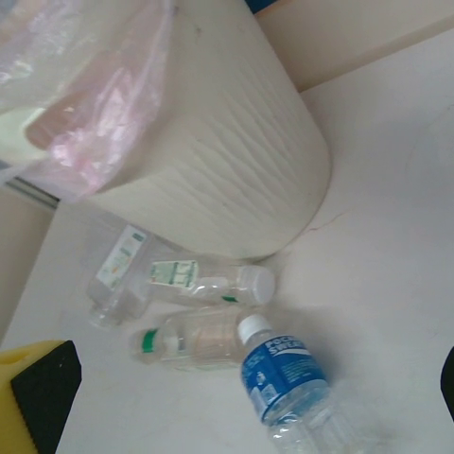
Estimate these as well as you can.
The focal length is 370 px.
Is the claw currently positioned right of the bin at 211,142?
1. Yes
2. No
1. Yes
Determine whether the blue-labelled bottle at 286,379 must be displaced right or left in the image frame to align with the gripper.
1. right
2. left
2. left
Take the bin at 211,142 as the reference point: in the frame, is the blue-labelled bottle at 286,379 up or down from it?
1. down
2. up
1. down
